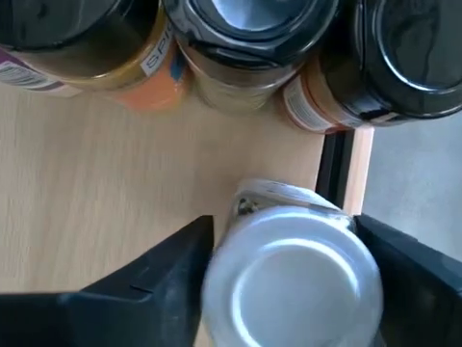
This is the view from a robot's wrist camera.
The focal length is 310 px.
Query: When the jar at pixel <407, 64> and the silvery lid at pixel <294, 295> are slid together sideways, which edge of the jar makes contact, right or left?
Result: Left
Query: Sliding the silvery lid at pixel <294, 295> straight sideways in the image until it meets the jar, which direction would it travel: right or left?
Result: Right
